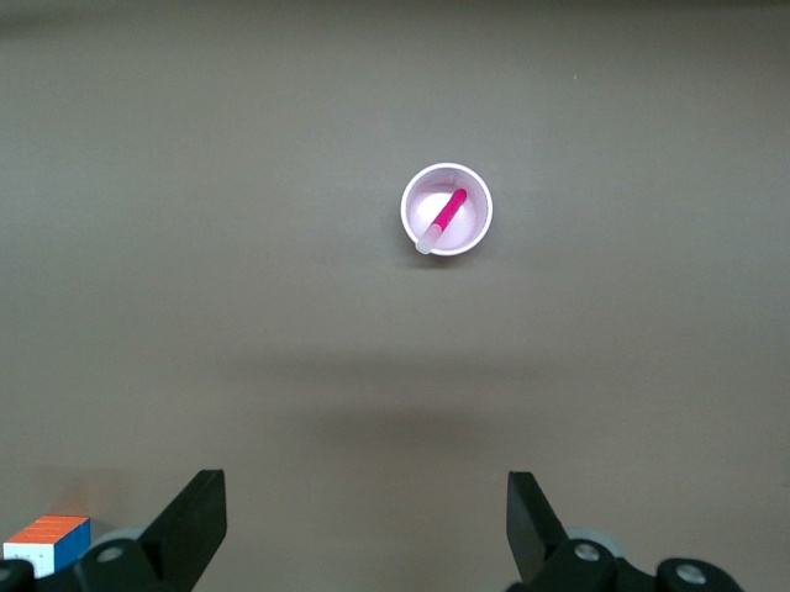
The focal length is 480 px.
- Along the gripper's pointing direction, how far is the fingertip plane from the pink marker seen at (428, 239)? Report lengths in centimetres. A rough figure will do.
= 32
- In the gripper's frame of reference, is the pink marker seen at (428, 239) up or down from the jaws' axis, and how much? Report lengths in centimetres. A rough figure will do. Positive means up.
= 10
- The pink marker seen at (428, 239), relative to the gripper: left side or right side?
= right
